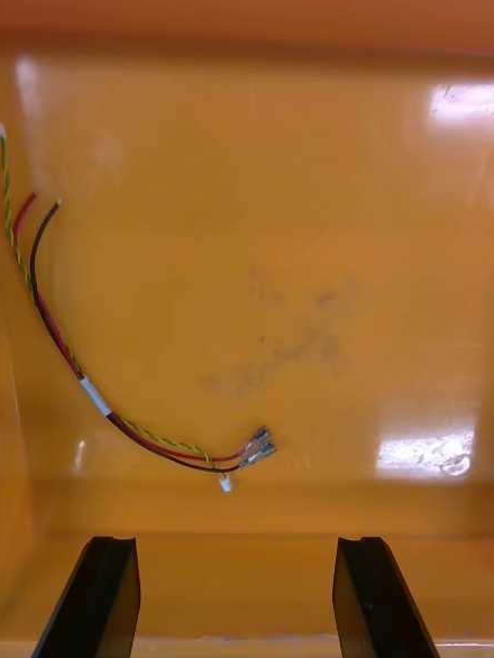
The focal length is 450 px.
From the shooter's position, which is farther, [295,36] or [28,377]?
[28,377]

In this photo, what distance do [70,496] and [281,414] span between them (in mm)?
135

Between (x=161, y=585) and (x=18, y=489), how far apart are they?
0.097 m

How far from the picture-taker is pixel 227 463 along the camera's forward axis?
256mm

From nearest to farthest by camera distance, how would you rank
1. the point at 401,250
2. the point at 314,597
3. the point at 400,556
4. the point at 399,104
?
the point at 399,104 < the point at 401,250 < the point at 314,597 < the point at 400,556

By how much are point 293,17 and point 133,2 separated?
0.060 m

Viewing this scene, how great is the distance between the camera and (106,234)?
0.208 metres

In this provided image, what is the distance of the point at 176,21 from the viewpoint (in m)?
0.171

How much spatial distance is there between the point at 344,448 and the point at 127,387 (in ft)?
0.419

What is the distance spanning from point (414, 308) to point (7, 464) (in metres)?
0.230

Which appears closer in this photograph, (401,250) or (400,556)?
(401,250)

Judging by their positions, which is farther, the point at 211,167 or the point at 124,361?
the point at 124,361

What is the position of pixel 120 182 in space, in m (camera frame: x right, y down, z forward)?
(-0.057, -0.066, 0.200)

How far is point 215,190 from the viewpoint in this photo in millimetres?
203

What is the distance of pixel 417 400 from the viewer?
0.248m

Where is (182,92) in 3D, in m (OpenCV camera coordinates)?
(-0.028, -0.101, 0.188)

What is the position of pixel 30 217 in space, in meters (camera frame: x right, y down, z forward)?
(-0.100, -0.052, 0.203)

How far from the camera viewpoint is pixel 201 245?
21.1 cm

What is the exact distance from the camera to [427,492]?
0.271 m

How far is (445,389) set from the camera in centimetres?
24.6

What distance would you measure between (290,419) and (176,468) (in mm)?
72

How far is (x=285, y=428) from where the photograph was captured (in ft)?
0.819

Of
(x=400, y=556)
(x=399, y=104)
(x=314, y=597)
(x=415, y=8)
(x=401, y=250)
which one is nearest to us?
(x=415, y=8)
